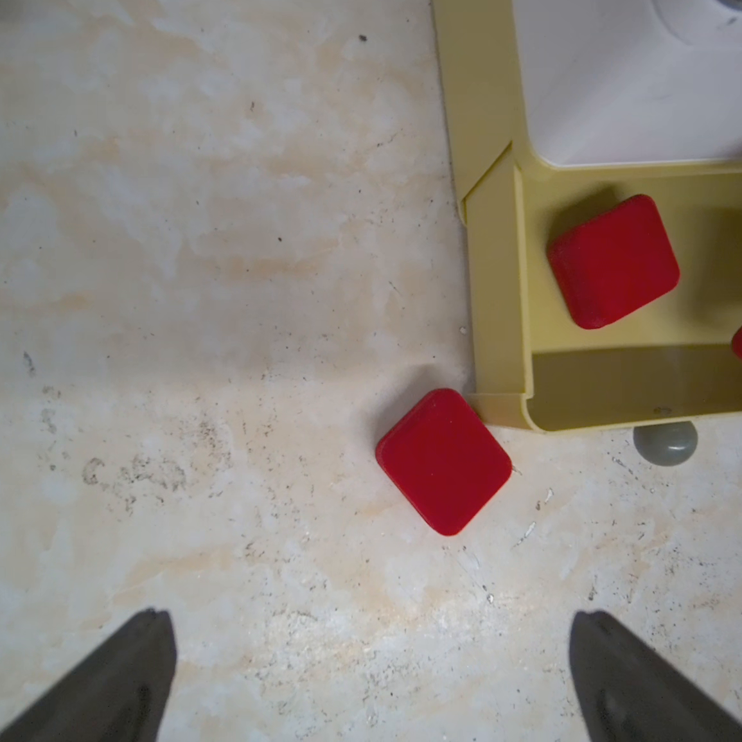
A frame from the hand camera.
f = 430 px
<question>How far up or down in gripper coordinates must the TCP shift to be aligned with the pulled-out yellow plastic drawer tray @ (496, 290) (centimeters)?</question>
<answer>up by 3.0 cm</answer>
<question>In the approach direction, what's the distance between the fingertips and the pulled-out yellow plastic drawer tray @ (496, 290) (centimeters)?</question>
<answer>14.1 cm</answer>
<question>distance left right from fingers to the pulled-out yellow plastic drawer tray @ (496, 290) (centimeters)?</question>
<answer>right by 6.6 cm</answer>
